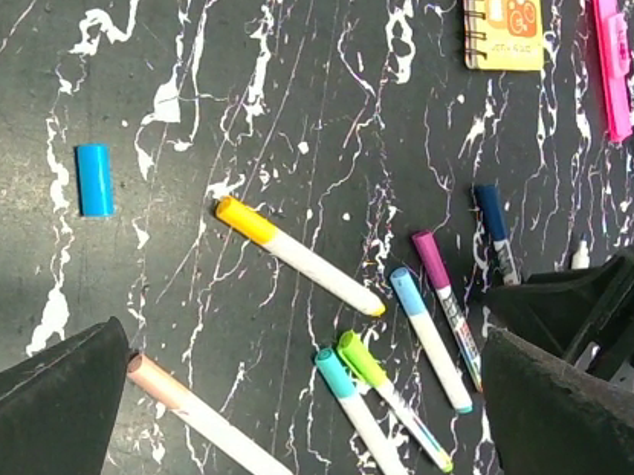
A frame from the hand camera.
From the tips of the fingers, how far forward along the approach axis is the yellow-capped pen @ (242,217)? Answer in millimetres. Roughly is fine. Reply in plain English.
The along-axis distance from the fingertips to the yellow-capped pen @ (242,217) works out to 124 mm.
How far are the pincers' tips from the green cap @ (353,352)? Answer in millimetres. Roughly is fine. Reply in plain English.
The green cap @ (353,352) is located 202 mm from the end effector's fingertips.
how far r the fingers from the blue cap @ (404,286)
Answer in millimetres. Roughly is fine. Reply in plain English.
The blue cap @ (404,286) is located 228 mm from the end effector's fingertips.
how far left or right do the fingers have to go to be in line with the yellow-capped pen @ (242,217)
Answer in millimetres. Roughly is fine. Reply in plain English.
Taken left-right from the claw, the yellow-capped pen @ (242,217) is located 31 mm to the left.
